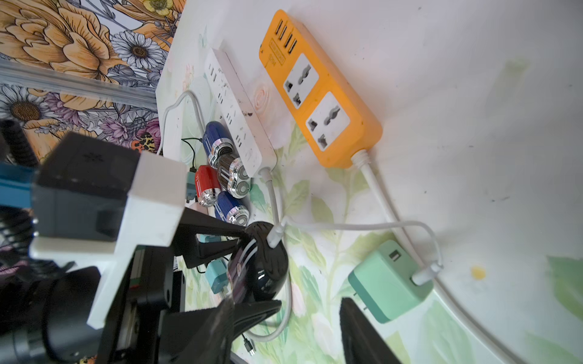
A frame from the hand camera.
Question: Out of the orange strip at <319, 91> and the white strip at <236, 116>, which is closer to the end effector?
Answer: the orange strip

